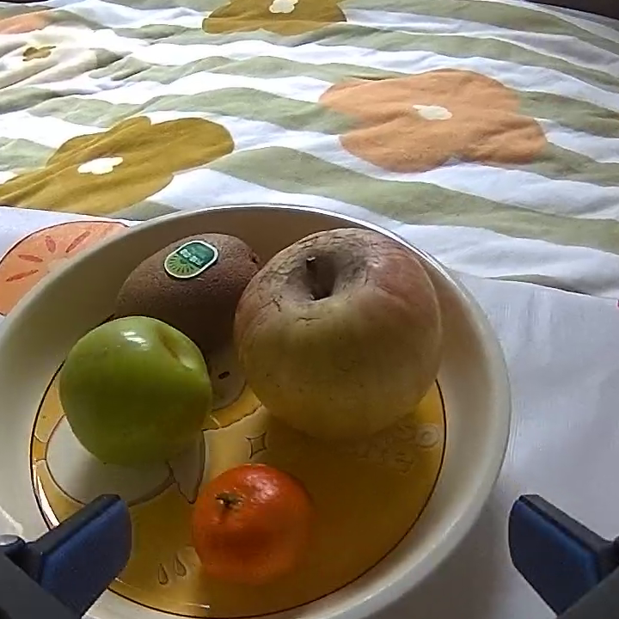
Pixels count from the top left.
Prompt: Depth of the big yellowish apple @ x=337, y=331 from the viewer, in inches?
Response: Depth: 7.6 inches.

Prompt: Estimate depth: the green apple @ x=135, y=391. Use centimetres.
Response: 20.2 centimetres.

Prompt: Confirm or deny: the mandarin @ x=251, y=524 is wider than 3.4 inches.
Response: No.

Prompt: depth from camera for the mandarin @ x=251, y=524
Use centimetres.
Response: 17.6 centimetres from the camera.

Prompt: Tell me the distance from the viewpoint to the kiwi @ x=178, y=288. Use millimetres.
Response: Roughly 244 millimetres.

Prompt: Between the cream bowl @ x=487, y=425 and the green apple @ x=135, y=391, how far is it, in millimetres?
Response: Somewhere around 116 millimetres.

